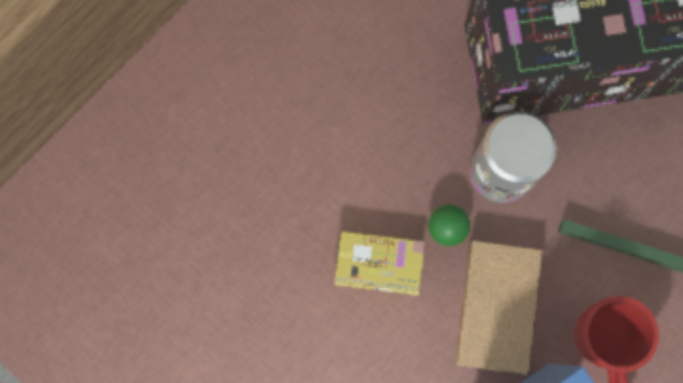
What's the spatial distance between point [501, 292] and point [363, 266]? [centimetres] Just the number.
13.9
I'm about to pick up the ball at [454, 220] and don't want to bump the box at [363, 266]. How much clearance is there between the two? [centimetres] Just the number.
0.9
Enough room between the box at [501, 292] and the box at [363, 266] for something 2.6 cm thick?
yes
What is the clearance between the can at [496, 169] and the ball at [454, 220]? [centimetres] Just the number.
2.7
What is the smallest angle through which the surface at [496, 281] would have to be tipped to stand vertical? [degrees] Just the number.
90
